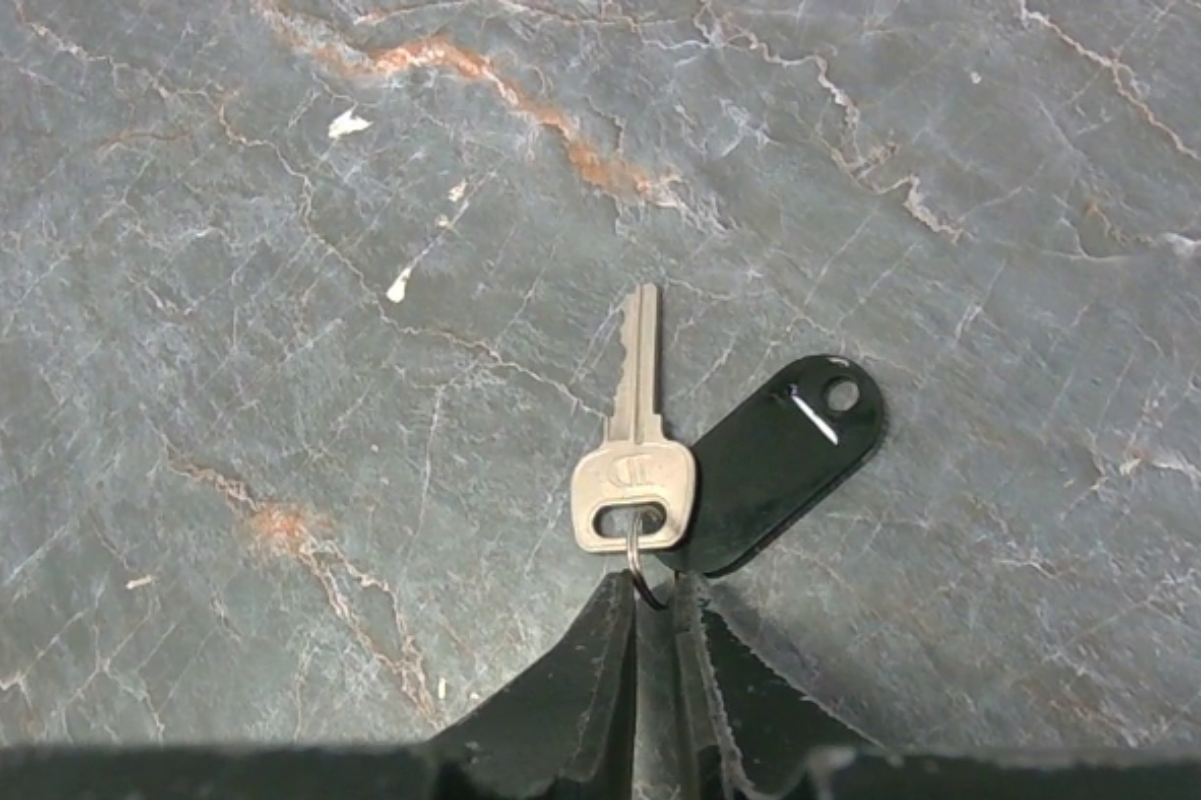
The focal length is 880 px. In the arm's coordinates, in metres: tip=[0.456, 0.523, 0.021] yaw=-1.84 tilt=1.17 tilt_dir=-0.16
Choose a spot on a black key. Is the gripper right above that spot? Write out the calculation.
Black key: at (789, 445)
Where the gripper would land: (662, 594)
Error right in the image ≈ 0.024 m
Error up in the image ≈ 0.024 m
Image right, in the arm's axes = (cos(yaw), sin(yaw)) = (cos(-1.84), sin(-1.84)) = (-0.266, -0.964)
Image up, in the arm's axes = (-sin(yaw), cos(yaw)) = (0.964, -0.266)
Move = error right × image right + error up × image up = 0.024 × (-0.266, -0.964) + 0.024 × (0.964, -0.266) = (0.017, -0.030) m
Target = tip + move = (0.456, 0.523) + (0.017, -0.030) = (0.473, 0.493) m
Length of the move = √(0.017² + (-0.030)²) = 0.034 m
Lined up (within 0.02 m)? 0.034 ≥ 0.02, so no
